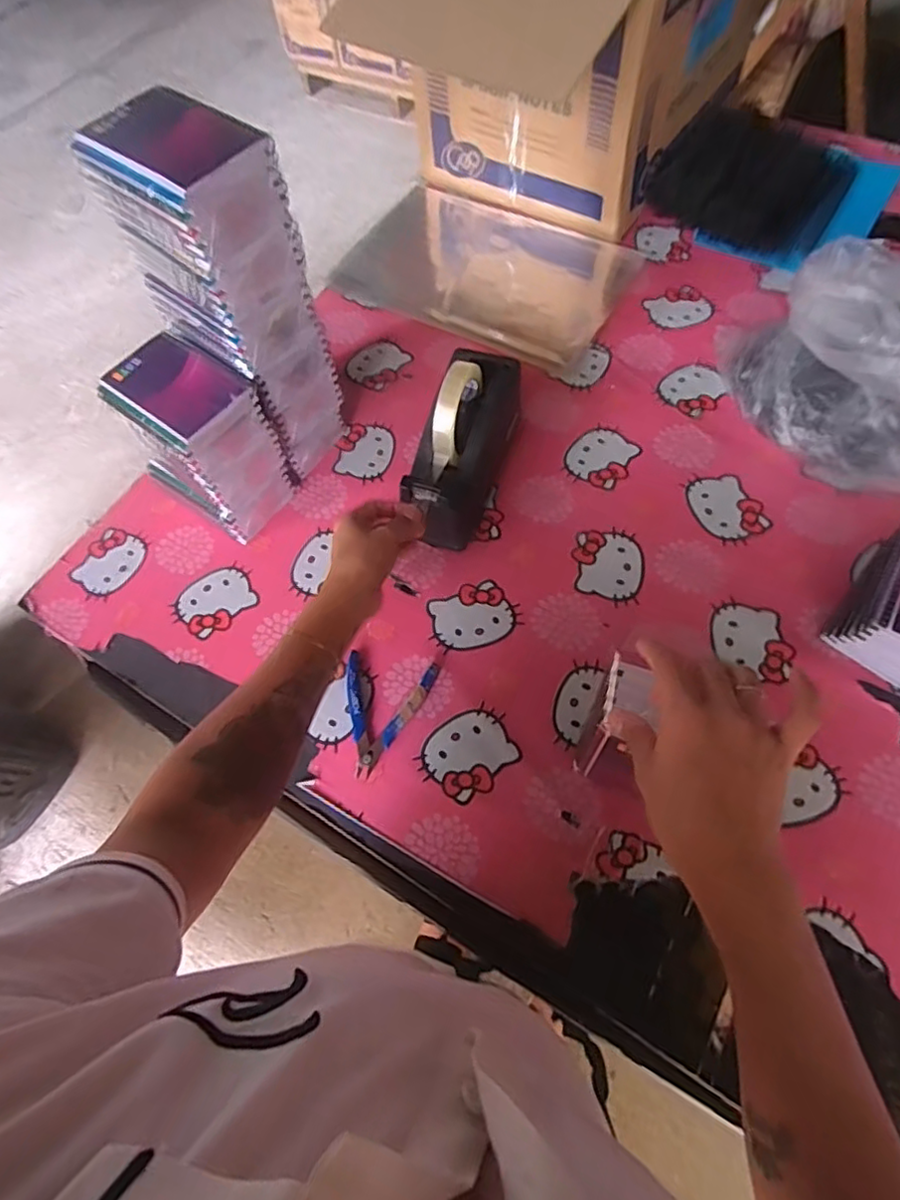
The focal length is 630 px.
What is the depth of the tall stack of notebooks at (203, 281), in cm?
60.1
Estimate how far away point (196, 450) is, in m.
0.599
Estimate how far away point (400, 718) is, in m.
0.583
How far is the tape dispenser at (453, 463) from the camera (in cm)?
65.8
